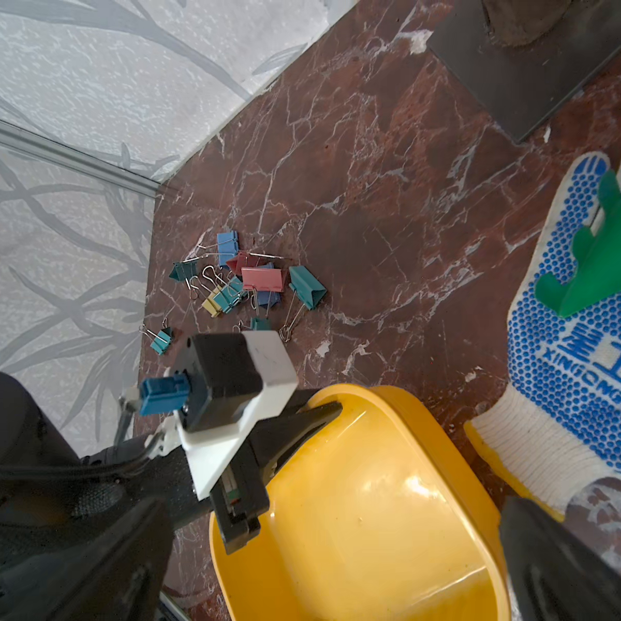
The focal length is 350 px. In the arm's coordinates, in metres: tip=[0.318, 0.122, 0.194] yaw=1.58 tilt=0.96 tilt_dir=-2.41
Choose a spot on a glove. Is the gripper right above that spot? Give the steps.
Glove: pixel (609, 406)
Going straight down, the gripper lands at: (530, 442)
Gap right in the image ≈ 0.042 m
Gap up in the image ≈ 0.022 m
Image right, in the arm's axes = (cos(yaw), sin(yaw)) = (cos(1.58), sin(1.58)) = (-0.009, 1.000)
Image up, in the arm's axes = (-sin(yaw), cos(yaw)) = (-1.000, -0.009)
Move = gap right * image right + gap up * image up = 0.042 * (-0.009, 1.000) + 0.022 * (-1.000, -0.009) = (-0.022, 0.042) m
Goal = tip + move = (0.318, 0.122) + (-0.022, 0.042) = (0.296, 0.164) m
Length of the move = sqrt((-0.022)^2 + 0.042^2) = 0.047 m
Lined up (within 0.02 m)? 0.047 >= 0.02, so no
